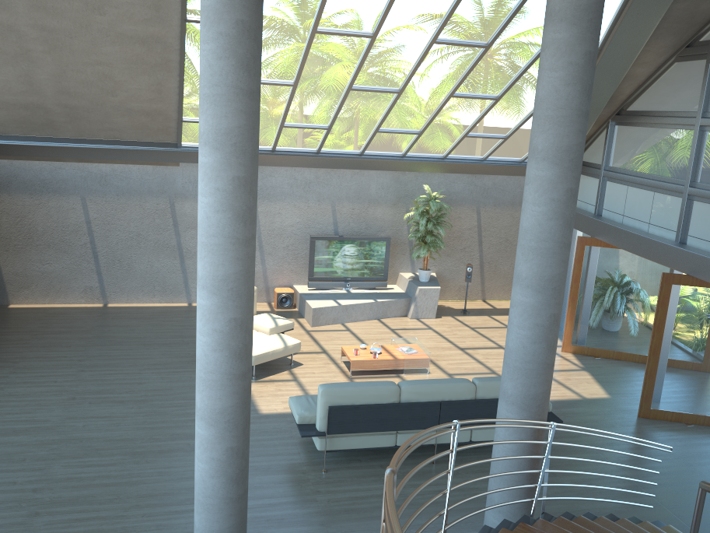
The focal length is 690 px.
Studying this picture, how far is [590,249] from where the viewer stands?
11.2 meters

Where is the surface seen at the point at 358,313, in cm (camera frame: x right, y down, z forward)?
(7, 86, 1252)

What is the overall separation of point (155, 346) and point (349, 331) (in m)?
3.28

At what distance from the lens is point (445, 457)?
7.78 metres

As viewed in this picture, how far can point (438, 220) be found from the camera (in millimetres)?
13056

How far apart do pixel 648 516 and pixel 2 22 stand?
8.77m

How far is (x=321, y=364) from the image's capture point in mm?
10337

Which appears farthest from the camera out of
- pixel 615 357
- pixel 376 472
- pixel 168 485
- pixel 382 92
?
pixel 615 357

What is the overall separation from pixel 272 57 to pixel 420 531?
700 cm

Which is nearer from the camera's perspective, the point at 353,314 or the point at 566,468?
the point at 566,468

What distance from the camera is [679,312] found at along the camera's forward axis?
29.1 ft

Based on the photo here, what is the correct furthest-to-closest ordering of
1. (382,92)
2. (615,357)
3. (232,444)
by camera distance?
(615,357) → (382,92) → (232,444)

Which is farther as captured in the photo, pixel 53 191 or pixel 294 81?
pixel 53 191

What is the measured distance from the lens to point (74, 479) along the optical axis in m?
6.79

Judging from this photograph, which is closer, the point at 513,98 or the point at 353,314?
the point at 513,98

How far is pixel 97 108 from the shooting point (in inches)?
389

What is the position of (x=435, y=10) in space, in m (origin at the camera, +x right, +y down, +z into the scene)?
(0.94, -2.99, 8.12)

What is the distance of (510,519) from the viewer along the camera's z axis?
544 cm

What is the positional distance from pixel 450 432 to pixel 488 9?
6140mm

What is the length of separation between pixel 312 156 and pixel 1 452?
6648mm

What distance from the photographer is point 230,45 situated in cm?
409

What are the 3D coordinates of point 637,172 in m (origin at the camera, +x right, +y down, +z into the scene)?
(4.23, -1.41, 10.44)

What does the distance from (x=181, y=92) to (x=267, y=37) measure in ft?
5.65
